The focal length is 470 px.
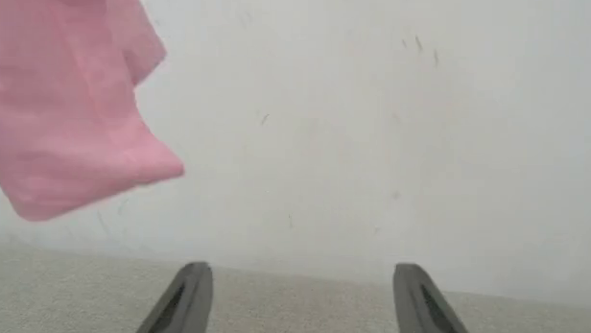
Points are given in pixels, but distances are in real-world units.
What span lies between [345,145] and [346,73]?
0.077 meters

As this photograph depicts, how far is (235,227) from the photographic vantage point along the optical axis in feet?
1.964

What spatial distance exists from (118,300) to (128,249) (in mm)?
259

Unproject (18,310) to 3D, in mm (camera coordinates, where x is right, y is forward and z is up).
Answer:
(-227, 383, -118)

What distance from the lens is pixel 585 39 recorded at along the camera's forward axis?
0.440m

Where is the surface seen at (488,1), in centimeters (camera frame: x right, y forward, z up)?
(17.7, 44.7, 15.0)

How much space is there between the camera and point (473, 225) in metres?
0.531

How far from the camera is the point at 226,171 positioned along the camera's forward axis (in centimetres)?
57.1

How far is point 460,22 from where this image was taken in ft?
1.503

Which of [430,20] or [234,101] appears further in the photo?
[234,101]

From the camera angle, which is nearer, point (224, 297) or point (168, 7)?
point (224, 297)

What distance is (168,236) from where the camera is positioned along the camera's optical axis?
0.626 m

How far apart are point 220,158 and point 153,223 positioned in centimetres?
13.9

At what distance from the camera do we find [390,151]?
519 mm

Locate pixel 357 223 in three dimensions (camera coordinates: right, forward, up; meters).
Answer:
(0.073, 0.561, -0.067)

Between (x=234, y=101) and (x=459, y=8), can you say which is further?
(x=234, y=101)

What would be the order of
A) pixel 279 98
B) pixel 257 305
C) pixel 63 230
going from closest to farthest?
1. pixel 257 305
2. pixel 279 98
3. pixel 63 230

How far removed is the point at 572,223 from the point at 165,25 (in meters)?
0.485

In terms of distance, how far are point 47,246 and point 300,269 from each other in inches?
14.62

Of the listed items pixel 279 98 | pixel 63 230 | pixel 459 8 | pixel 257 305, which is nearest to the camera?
pixel 257 305

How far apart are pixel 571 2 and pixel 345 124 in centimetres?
23.4

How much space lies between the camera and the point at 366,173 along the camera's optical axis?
53.5cm

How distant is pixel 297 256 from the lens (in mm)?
595
